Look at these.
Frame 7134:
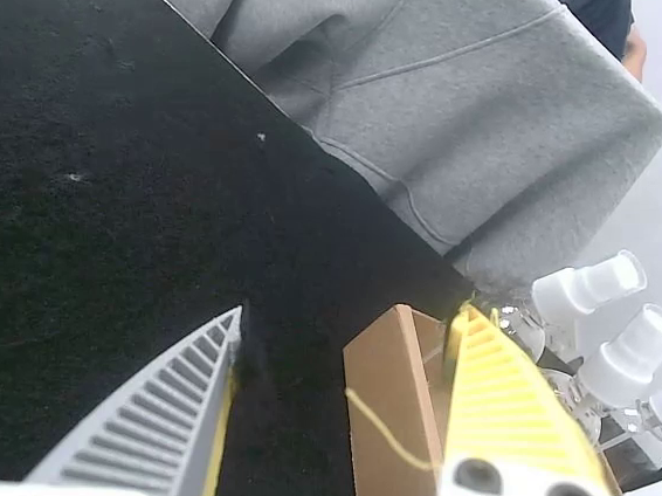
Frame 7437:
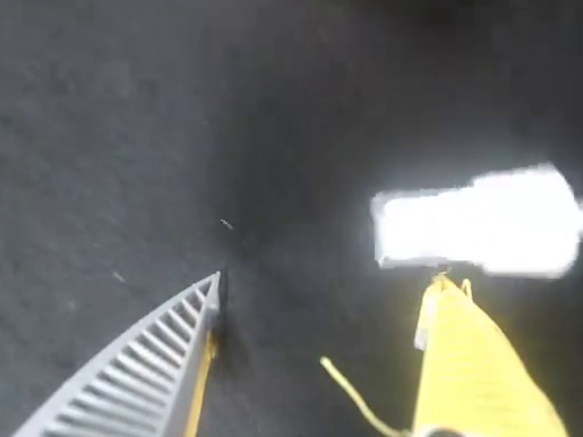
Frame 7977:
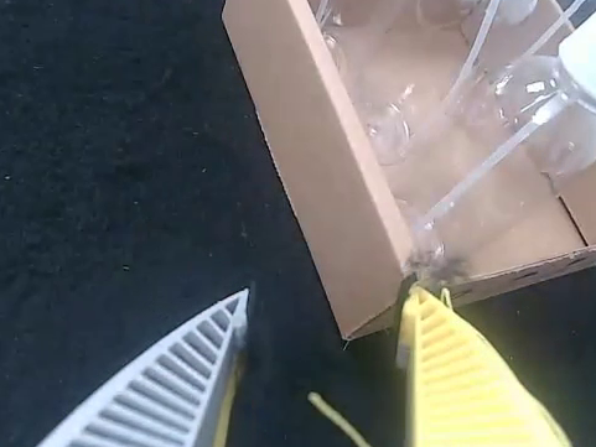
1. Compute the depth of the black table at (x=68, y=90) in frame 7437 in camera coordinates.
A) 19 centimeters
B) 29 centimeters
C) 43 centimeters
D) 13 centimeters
D) 13 centimeters
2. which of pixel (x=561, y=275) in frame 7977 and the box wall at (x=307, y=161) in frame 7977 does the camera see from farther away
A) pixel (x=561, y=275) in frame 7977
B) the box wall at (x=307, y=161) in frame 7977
A) pixel (x=561, y=275) in frame 7977
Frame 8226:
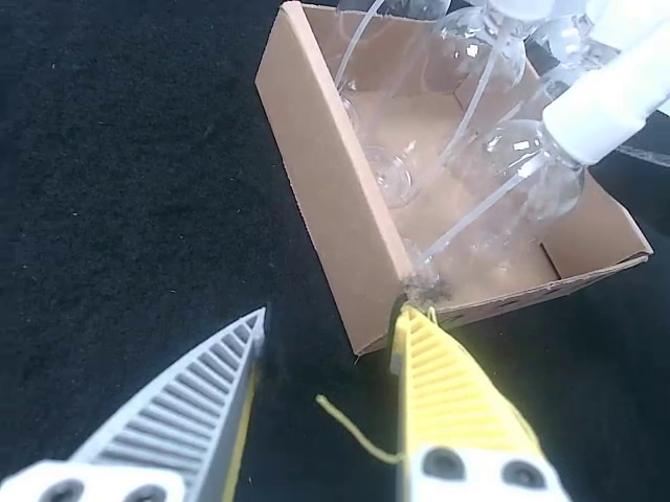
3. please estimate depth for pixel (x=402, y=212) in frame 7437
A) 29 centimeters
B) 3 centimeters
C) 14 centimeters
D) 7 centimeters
C) 14 centimeters
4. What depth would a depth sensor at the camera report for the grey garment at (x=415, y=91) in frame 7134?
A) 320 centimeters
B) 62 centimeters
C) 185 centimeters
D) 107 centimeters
B) 62 centimeters
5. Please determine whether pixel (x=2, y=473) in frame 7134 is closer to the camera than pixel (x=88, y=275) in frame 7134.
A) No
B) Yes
B) Yes
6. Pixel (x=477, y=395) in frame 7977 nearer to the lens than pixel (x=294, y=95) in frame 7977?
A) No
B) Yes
B) Yes
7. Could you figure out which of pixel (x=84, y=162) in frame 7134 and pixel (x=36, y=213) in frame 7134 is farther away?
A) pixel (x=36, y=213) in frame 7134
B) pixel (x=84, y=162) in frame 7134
B) pixel (x=84, y=162) in frame 7134
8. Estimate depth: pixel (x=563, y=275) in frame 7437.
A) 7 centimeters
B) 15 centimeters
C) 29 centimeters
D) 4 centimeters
B) 15 centimeters
